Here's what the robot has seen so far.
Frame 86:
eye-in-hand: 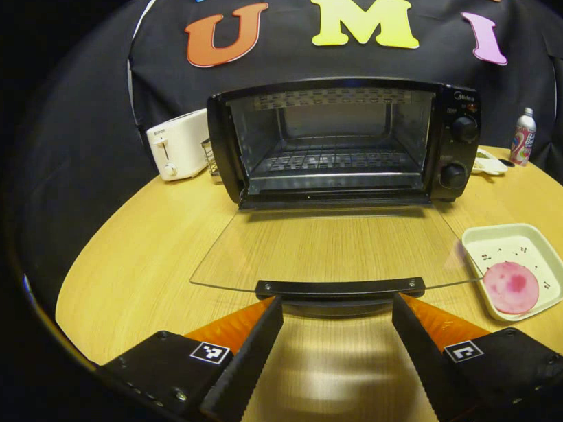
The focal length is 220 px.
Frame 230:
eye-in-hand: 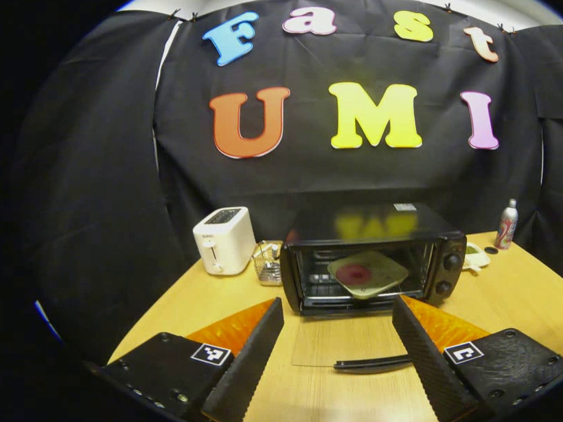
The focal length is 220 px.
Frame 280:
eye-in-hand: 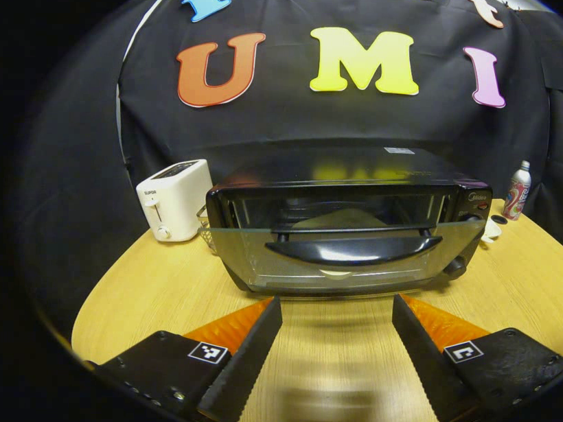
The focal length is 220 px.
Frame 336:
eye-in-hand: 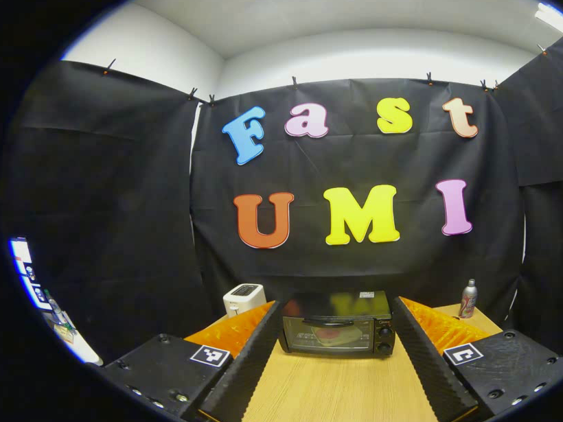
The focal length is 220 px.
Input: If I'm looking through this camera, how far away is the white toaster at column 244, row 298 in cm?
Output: 75.2 centimeters
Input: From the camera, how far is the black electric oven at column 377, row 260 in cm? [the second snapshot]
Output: 43.1 centimeters
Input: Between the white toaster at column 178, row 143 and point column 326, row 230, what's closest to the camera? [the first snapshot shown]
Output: point column 326, row 230
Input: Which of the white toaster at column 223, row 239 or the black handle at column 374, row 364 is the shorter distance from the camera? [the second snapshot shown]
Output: the black handle
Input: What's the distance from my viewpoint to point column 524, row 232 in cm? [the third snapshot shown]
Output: 26.5 centimeters
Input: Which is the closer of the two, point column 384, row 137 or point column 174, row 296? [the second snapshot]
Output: point column 174, row 296
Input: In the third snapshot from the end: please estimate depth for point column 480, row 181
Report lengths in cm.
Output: 57.4 centimeters
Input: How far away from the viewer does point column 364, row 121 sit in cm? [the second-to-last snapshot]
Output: 52.2 centimeters
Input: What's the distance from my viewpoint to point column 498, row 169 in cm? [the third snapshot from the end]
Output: 53.3 centimeters
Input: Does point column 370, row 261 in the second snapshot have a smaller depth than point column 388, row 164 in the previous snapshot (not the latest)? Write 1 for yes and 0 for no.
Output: 0
